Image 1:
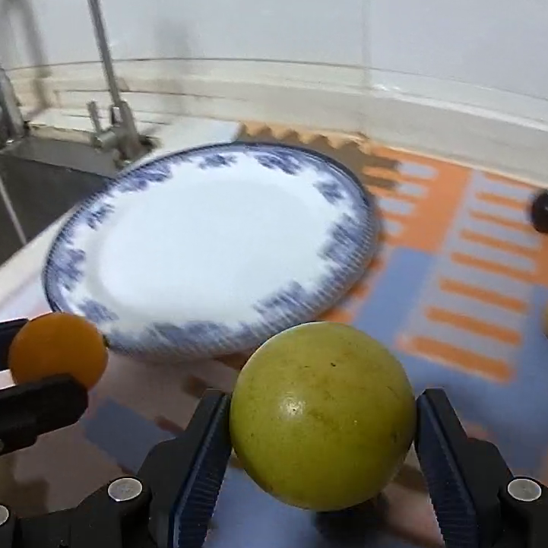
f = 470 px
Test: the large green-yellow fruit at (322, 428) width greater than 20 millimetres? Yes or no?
yes
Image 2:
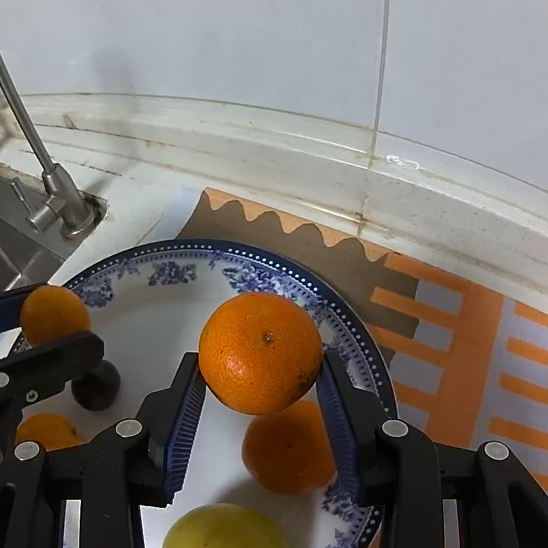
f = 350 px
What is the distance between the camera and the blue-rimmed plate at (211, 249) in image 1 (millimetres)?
286
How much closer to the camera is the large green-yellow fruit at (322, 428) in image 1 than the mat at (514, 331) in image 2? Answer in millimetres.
66
